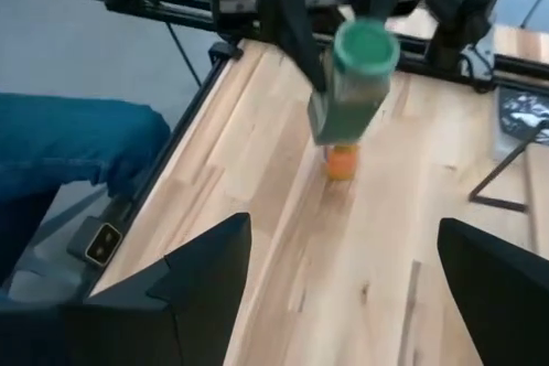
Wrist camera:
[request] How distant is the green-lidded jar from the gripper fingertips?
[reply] 0.146 meters from the fingertips.
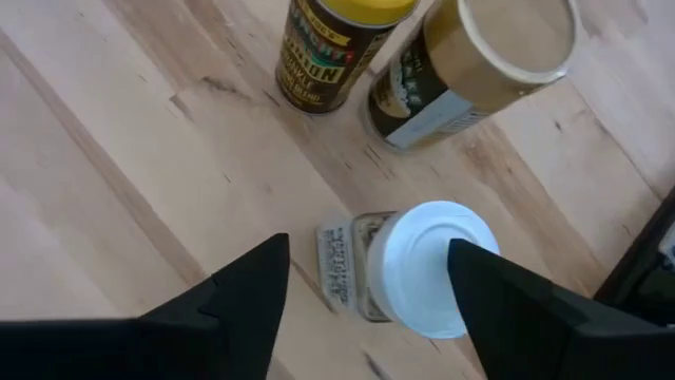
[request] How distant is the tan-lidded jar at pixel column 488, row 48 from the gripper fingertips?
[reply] 0.087 meters from the fingertips.
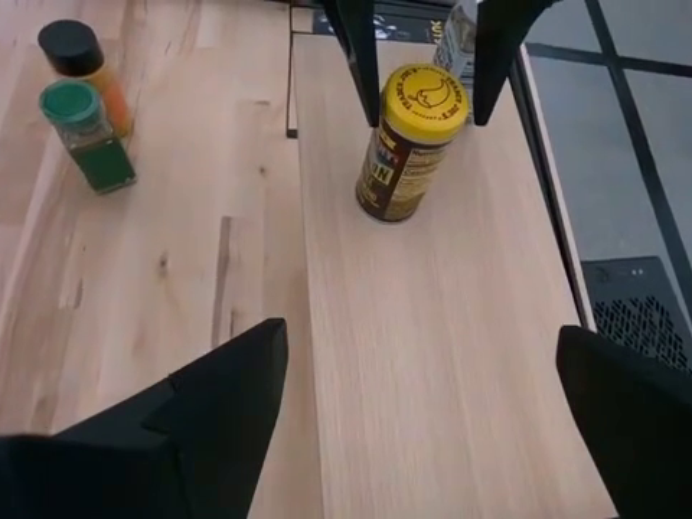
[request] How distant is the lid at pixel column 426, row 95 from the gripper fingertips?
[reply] 0.185 meters from the fingertips.
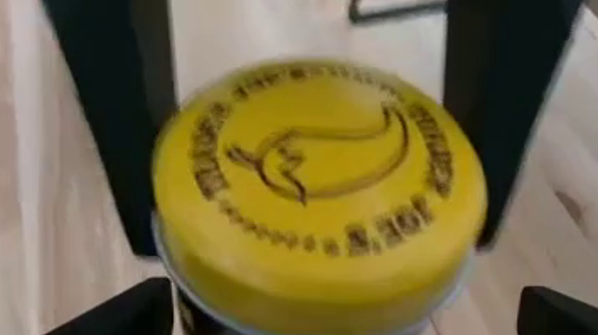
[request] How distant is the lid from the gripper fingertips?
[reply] 0.043 meters from the fingertips.
